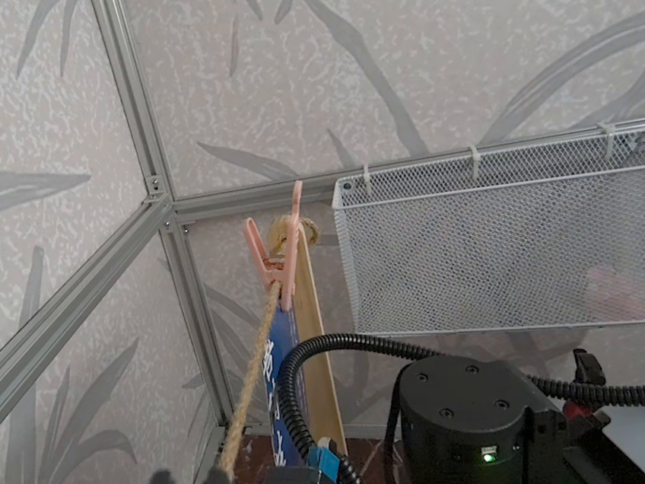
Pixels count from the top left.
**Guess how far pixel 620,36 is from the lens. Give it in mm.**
Maybe 665 mm.

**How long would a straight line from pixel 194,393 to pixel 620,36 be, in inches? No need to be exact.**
29 in

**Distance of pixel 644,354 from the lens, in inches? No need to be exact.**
Pixel 644,354 sits about 32 in away.

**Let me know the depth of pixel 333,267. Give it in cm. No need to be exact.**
Pixel 333,267 sits about 81 cm away.

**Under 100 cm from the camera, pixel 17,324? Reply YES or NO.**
YES

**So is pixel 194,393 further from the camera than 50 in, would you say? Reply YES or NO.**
NO

